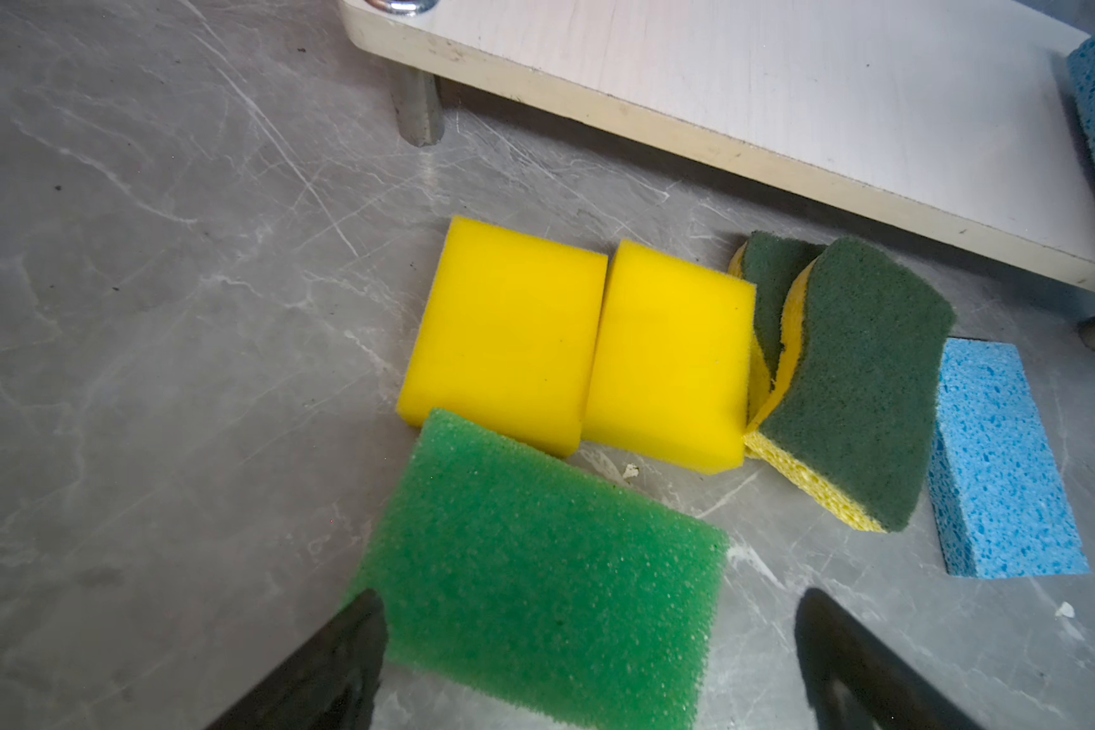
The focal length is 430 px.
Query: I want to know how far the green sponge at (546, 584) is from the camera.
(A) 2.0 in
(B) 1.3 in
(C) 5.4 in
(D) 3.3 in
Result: (C) 5.4 in
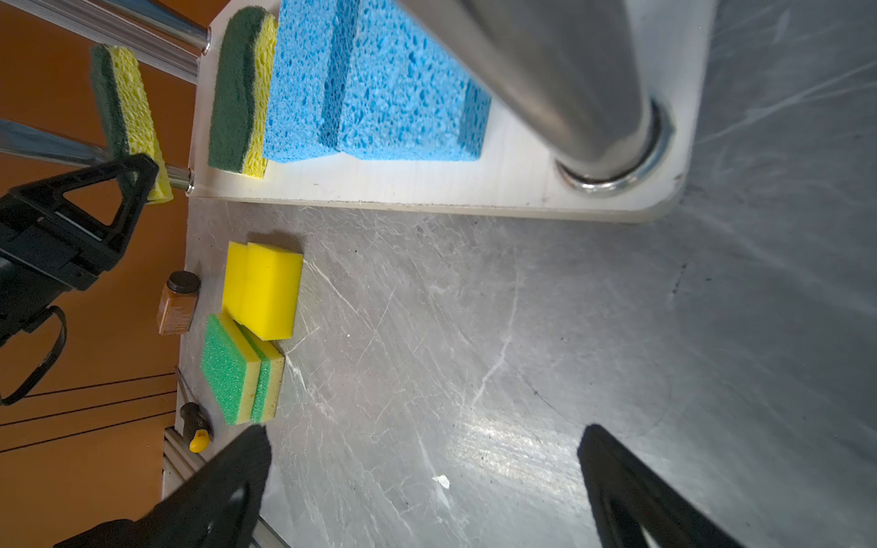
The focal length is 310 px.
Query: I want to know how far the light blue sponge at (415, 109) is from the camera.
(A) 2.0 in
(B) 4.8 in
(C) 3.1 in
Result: (B) 4.8 in
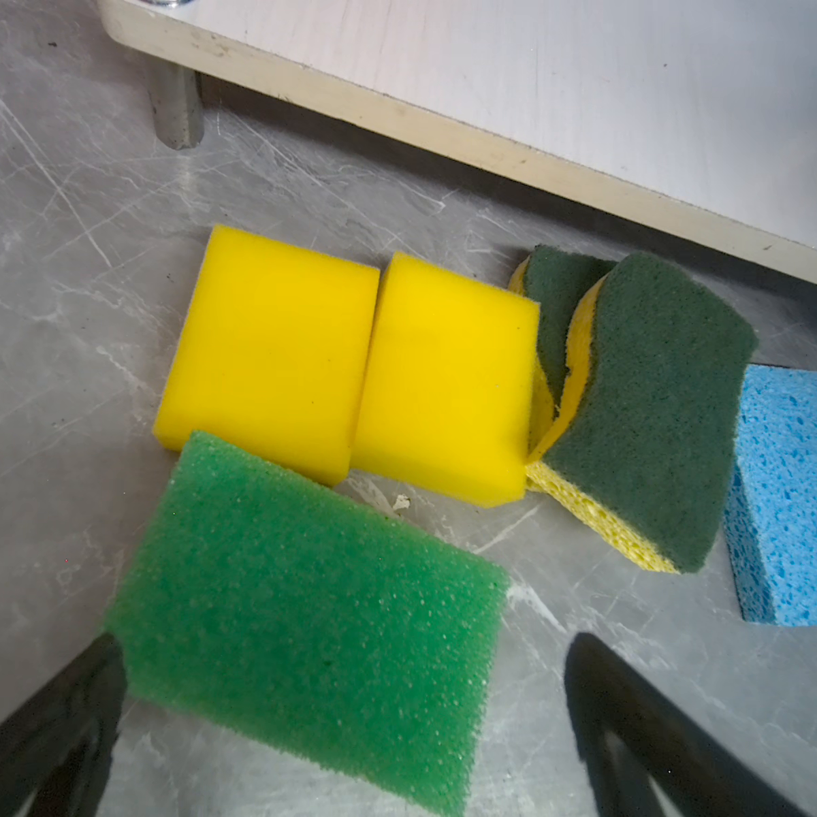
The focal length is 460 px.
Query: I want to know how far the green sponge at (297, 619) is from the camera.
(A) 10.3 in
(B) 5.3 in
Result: (B) 5.3 in
